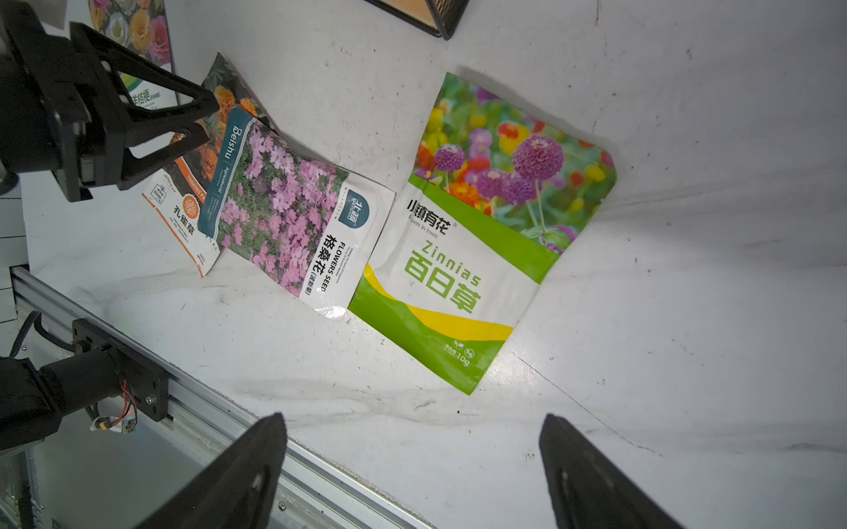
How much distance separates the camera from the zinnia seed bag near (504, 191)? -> approximately 191 millimetres
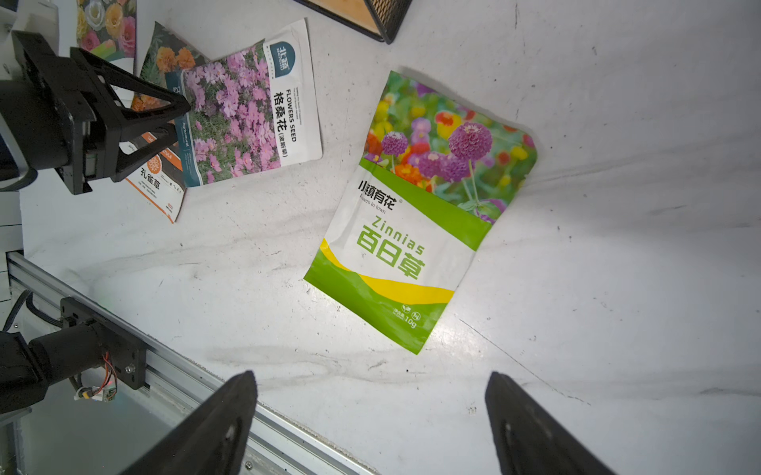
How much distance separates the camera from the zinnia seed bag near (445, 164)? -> approximately 196 millimetres
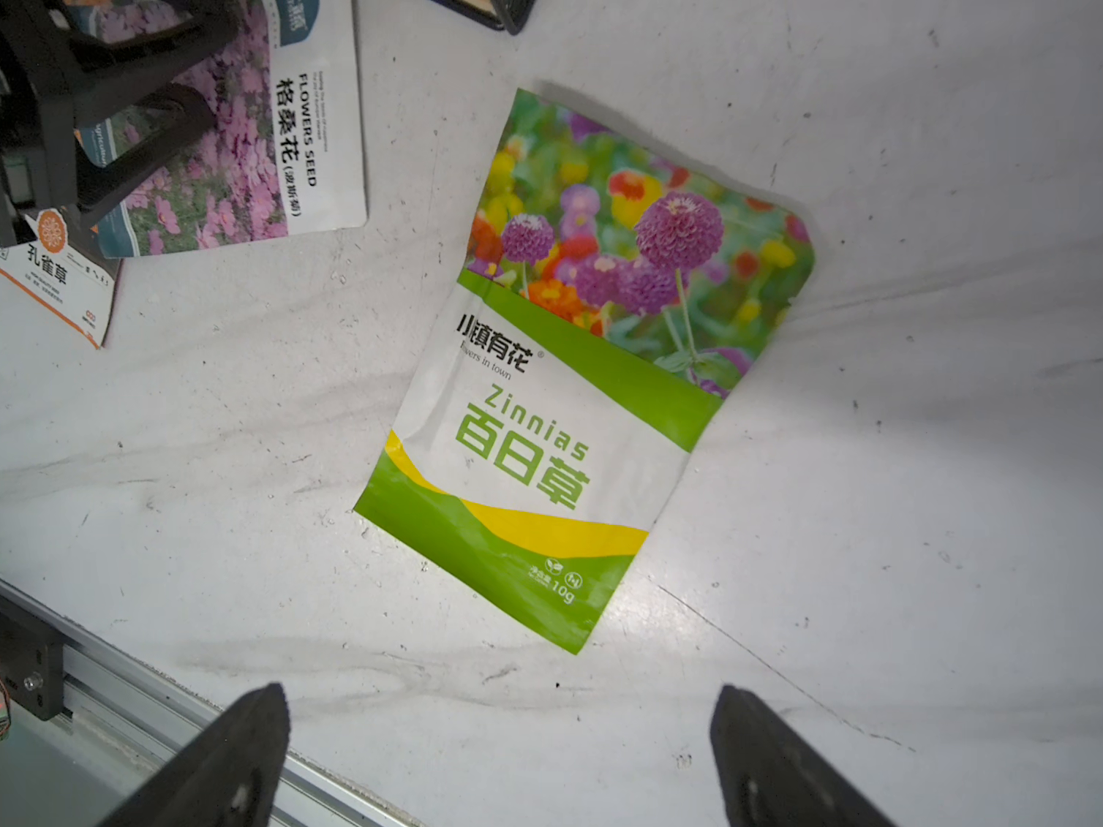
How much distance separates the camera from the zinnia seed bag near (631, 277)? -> approximately 178 millimetres
